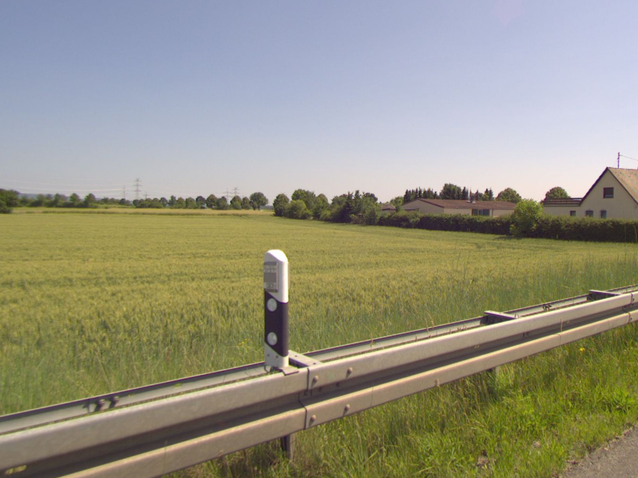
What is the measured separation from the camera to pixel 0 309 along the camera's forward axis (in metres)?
9.94

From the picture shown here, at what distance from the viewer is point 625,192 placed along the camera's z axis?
55814 millimetres

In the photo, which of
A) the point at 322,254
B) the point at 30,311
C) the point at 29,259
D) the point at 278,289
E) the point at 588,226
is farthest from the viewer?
the point at 588,226

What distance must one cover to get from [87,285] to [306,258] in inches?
435

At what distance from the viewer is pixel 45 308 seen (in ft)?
33.1

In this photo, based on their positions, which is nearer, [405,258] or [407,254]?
[405,258]

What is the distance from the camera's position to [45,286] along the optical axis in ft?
46.4

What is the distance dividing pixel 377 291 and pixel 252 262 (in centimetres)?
1037

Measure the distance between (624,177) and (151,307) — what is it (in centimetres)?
6132

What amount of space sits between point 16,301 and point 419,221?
61.2 meters

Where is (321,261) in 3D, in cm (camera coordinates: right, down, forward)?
(17, 98, 2256)

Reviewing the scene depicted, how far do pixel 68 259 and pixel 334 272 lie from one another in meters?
12.1

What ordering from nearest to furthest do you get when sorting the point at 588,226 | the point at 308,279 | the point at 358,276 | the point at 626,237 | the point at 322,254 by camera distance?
the point at 308,279 < the point at 358,276 < the point at 322,254 < the point at 626,237 < the point at 588,226

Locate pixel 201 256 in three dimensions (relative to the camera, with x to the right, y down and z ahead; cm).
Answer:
(-567, 82, 2478)

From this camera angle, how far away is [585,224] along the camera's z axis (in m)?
42.7

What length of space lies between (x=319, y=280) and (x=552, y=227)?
136 ft

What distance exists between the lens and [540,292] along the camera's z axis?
288 inches

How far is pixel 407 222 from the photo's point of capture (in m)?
70.2

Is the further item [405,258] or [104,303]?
[405,258]

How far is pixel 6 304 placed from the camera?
11.1 metres

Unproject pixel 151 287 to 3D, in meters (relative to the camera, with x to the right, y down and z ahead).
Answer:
(-4.33, 1.22, 13.36)

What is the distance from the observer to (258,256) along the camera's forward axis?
82.4ft

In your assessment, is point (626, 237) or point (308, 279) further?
point (626, 237)
